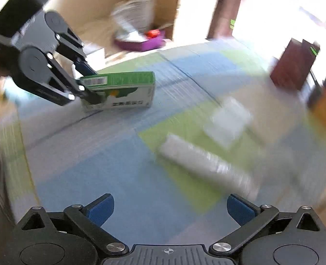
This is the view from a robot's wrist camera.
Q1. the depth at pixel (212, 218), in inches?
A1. around 7.9 in

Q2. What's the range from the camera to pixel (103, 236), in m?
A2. around 0.061 m

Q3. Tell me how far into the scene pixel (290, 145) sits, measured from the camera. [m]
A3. around 0.300 m

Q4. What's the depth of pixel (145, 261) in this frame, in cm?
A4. around 4.8 cm

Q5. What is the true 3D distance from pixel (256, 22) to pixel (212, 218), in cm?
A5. around 186.5 cm

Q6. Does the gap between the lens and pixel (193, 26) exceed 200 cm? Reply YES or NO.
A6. NO

